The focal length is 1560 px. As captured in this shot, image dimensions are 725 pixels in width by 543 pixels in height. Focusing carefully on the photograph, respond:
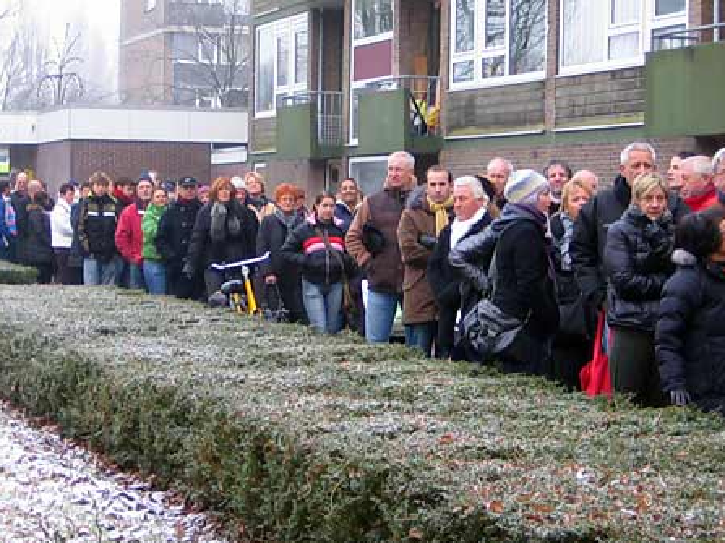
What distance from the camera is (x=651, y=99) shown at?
2087 centimetres

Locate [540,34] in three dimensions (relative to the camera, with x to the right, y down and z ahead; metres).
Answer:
(2.87, -3.81, 25.04)

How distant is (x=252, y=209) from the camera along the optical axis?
1717cm

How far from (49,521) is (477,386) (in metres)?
2.29

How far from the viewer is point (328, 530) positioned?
6.12m

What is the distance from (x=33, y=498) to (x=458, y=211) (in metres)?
3.42

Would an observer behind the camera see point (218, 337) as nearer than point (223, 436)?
No

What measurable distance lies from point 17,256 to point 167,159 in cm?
2580

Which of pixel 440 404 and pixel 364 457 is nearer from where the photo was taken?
pixel 364 457

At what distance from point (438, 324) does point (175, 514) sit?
3.69 m

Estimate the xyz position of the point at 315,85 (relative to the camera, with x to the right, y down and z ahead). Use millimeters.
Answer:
(-1071, -4249, 35374)

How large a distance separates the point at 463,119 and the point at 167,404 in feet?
64.1

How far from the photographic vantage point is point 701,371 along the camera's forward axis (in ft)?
25.3

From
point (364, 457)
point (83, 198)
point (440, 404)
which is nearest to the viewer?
point (364, 457)

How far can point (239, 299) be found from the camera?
1635cm

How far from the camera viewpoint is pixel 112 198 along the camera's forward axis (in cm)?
2037

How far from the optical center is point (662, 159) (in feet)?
69.5

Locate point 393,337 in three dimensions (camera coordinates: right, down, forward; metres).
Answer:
(0.28, 0.61, 14.29)

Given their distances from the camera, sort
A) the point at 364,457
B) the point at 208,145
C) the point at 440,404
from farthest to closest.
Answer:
the point at 208,145 → the point at 440,404 → the point at 364,457

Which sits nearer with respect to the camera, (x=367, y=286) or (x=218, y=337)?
(x=218, y=337)

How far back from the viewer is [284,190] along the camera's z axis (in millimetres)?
15006

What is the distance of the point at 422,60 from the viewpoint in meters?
30.6

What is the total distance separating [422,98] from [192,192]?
11.9m
